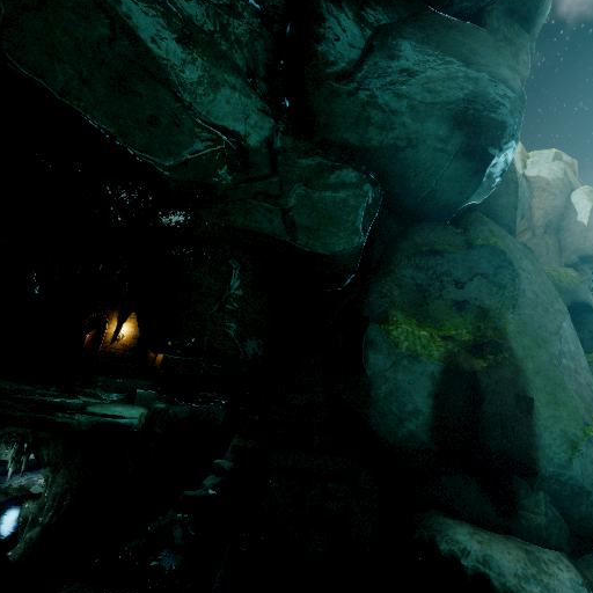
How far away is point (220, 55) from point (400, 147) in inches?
126

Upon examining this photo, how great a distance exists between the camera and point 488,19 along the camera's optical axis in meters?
7.60

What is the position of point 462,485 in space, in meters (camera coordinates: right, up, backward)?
(2.40, -2.71, -5.25)

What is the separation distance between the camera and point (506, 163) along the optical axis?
21.8ft

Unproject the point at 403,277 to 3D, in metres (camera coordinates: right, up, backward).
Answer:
(2.12, 0.38, -7.10)

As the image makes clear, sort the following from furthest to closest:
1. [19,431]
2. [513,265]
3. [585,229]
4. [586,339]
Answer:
1. [585,229]
2. [19,431]
3. [586,339]
4. [513,265]

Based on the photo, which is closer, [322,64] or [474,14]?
[322,64]

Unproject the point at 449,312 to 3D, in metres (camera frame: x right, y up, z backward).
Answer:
(2.89, -0.29, -6.74)

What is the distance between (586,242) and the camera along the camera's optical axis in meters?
24.0

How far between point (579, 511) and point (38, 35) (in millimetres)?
8822

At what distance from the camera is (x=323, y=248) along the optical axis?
21.6ft

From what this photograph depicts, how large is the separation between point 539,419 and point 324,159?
527 cm

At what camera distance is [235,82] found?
18.9 feet

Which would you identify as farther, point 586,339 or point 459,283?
point 586,339

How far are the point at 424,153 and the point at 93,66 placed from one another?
16.5ft

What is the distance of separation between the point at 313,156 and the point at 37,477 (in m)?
35.0

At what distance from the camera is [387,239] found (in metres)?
7.84

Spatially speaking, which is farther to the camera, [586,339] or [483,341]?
[586,339]

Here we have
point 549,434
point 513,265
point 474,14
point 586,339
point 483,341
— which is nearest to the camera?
point 549,434

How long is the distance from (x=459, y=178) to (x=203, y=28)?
4.88 metres

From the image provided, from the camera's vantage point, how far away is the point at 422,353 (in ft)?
18.3

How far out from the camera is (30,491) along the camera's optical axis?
1086 inches

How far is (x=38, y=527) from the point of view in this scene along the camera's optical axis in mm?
18419
